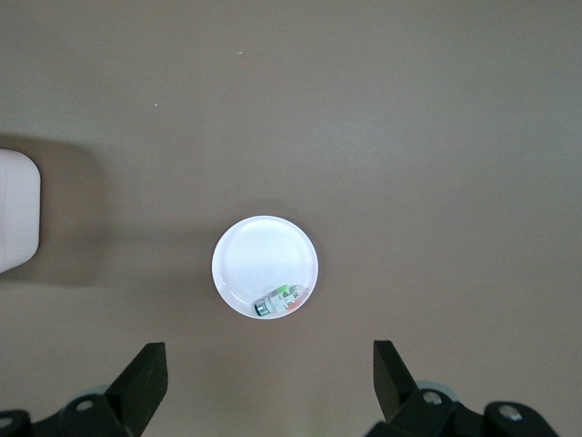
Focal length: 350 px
Q1. distance from camera to the surface at (x=459, y=50)?
A1. Approximately 58.5 centimeters.

Q2. So how far away from us is the surface at (x=207, y=330) in this picture?
A2. Approximately 64.1 centimeters.

Q3. How far does the camera sit from the surface at (x=272, y=298)?
A3. Approximately 61.6 centimeters.

